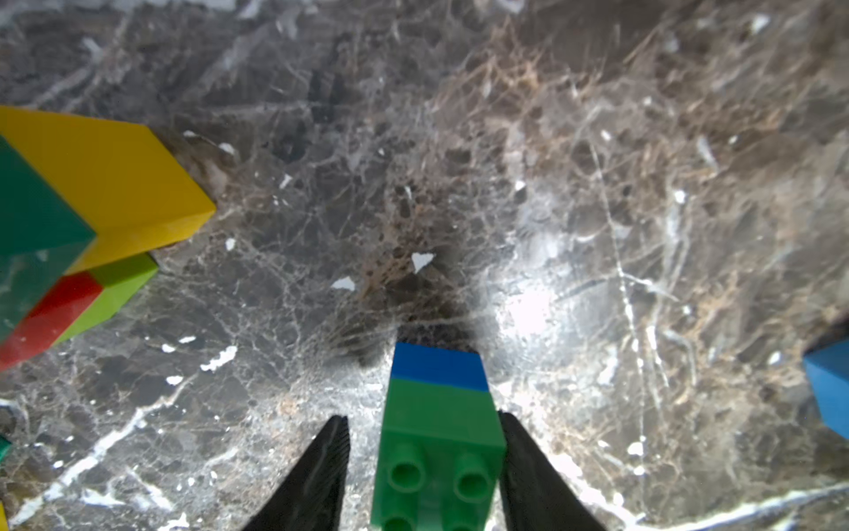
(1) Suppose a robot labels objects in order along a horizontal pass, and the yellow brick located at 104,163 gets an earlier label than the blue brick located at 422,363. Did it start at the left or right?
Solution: Left
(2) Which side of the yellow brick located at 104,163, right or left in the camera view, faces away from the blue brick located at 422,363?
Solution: Left
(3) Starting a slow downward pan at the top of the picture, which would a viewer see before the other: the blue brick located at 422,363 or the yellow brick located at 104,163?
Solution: The yellow brick
